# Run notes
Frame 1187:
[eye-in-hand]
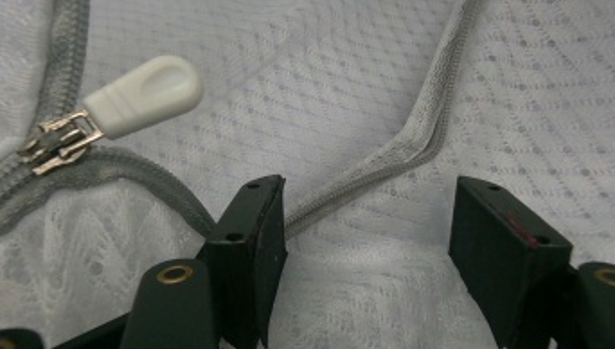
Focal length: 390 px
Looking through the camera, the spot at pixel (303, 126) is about 5.1 inches away.
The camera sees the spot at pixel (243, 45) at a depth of 5.8 inches.
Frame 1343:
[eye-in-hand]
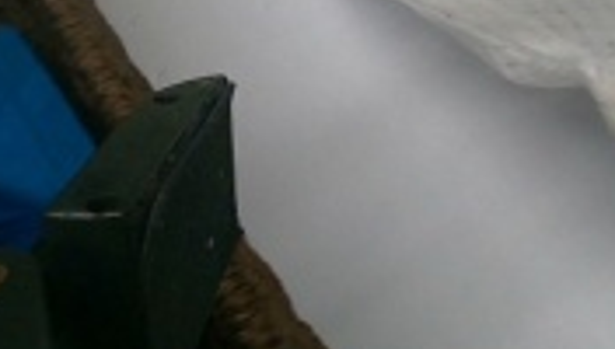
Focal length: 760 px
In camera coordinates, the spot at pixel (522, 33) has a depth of 9.1 inches.
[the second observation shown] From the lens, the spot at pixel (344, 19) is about 11.2 inches away.
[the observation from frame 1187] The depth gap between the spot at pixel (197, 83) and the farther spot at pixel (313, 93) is 2.6 inches.
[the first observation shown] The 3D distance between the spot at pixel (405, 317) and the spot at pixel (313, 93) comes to 3.1 inches.
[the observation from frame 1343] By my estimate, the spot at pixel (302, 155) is 10.6 inches from the camera.
